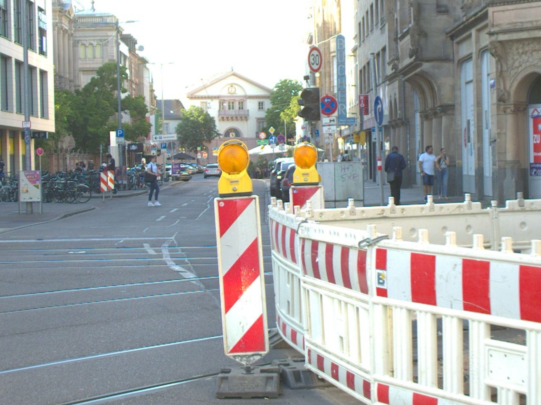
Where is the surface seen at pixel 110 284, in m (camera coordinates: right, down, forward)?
(-1.89, 0.96, 16.91)

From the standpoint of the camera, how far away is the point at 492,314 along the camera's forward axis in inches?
266

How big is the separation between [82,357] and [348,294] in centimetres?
311

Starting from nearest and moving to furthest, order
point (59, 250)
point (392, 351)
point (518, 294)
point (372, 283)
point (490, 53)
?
point (518, 294), point (392, 351), point (372, 283), point (59, 250), point (490, 53)

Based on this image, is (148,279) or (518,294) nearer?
(518,294)

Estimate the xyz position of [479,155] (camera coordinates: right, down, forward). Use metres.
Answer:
(6.51, -1.46, 45.00)

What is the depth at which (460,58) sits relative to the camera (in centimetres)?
4625

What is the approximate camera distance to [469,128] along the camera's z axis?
46105 millimetres

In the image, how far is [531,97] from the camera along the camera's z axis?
36193 millimetres

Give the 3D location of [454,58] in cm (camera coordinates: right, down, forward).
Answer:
(590, -458, 4630)

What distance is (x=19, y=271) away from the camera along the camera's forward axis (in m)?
18.8

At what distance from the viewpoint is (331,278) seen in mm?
9060

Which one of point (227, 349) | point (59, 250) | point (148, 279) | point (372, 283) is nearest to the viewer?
point (372, 283)

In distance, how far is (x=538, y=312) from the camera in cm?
650

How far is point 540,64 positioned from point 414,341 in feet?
96.1

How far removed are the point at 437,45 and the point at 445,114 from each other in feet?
12.1

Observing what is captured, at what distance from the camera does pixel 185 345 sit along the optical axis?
37.4 feet

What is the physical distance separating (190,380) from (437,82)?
40411 millimetres

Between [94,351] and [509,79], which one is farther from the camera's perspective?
[509,79]

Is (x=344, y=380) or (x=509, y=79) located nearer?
(x=344, y=380)

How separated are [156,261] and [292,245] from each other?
940cm

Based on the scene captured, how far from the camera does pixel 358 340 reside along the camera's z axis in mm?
8573

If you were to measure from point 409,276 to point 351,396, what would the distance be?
6.52 ft
